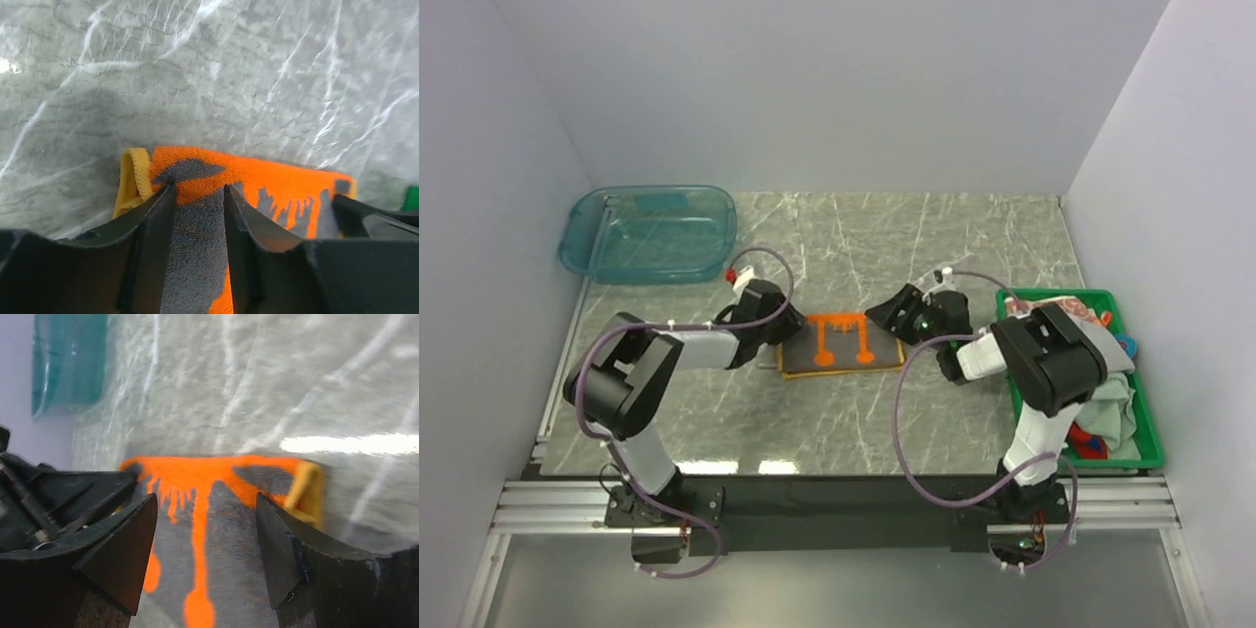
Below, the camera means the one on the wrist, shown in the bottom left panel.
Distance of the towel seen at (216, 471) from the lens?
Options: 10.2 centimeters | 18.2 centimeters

18.2 centimeters

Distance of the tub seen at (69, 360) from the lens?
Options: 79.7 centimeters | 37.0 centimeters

37.0 centimeters

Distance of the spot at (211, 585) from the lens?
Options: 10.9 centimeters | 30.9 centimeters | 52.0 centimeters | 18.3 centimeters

18.3 centimeters

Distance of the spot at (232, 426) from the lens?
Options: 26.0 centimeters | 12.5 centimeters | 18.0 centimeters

18.0 centimeters

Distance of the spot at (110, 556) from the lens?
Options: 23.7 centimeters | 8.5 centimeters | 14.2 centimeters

8.5 centimeters

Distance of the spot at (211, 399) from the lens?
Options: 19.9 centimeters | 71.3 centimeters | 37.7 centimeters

19.9 centimeters

